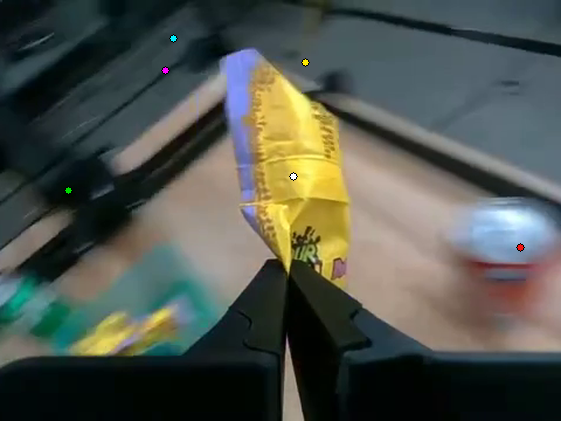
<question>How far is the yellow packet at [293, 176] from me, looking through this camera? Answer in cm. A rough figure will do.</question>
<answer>11 centimetres</answer>
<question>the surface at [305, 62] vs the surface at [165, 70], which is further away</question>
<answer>the surface at [165, 70]</answer>
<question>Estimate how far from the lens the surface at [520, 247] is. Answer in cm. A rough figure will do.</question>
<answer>27 centimetres</answer>
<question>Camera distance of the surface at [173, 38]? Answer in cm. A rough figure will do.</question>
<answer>317 centimetres</answer>
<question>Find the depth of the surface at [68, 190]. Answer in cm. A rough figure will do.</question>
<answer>52 centimetres</answer>
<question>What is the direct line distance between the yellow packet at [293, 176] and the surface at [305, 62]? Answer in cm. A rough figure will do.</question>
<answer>240 centimetres</answer>
